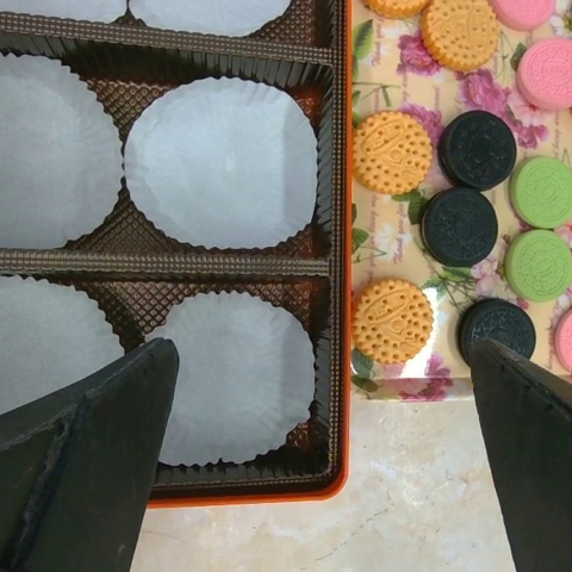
- To push the flowered rectangular tray at x=403, y=82 off the nearer of the photo's left and right edges, which side of it do I poke, left or right?
- left
- Does moving the paper cup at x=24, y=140 to the image centre require increasing its x-coordinate?
- yes
